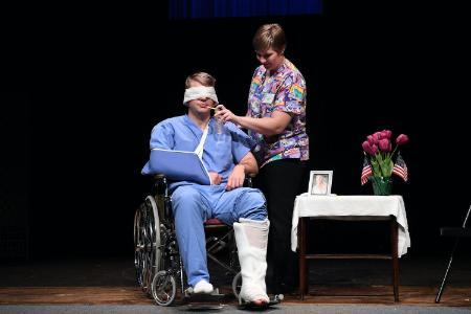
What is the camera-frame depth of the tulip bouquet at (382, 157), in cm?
687.3
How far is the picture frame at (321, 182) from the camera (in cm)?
687.3
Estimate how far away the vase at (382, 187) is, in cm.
670.6
